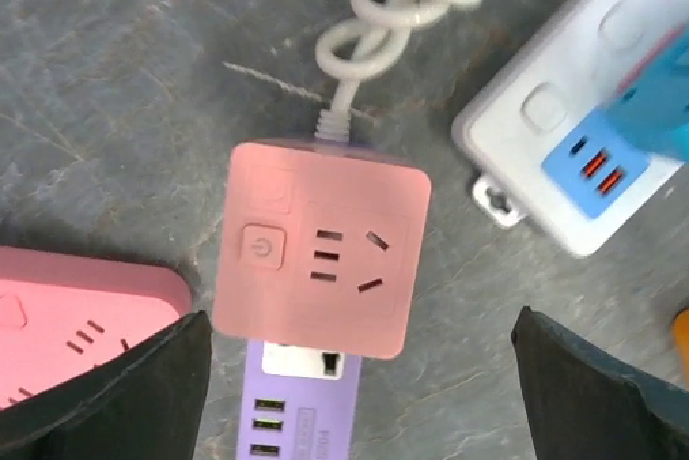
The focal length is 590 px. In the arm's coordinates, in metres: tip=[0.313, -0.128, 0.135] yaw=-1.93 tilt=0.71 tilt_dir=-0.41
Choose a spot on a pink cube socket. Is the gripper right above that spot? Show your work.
Pink cube socket: at (321, 247)
Where the gripper would land: (360, 293)
Error right in the image ≈ -0.011 m
Error up in the image ≈ 0.014 m
Image right, in the arm's axes = (cos(yaw), sin(yaw)) = (cos(-1.93), sin(-1.93)) = (-0.352, -0.936)
Image up, in the arm's axes = (-sin(yaw), cos(yaw)) = (0.936, -0.352)
Move = error right · image right + error up · image up = -0.011 · (-0.352, -0.936) + 0.014 · (0.936, -0.352) = (0.017, 0.005) m
Goal = tip + move = (0.313, -0.128) + (0.017, 0.005) = (0.330, -0.123) m
Distance to move = √(0.017² + 0.005²) = 0.018 m
Lined up (within 0.02 m)? 0.018 < 0.02, so yes
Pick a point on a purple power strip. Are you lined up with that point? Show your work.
Purple power strip: at (296, 438)
Where the gripper would land: (360, 293)
Error right in the image ≈ -0.025 m
Error up in the image ≈ -0.081 m
Image right, in the arm's axes = (cos(yaw), sin(yaw)) = (cos(-1.93), sin(-1.93)) = (-0.352, -0.936)
Image up, in the arm's axes = (-sin(yaw), cos(yaw)) = (0.936, -0.352)
Move = error right · image right + error up · image up = -0.025 · (-0.352, -0.936) + (-0.081) · (0.936, -0.352) = (-0.067, 0.052) m
Goal = tip + move = (0.313, -0.128) + (-0.067, 0.052) = (0.246, -0.076) m
Distance to move = √((-0.067)² + 0.052²) = 0.085 m
Lined up (within 0.02 m)? 0.085 ≥ 0.02, so no
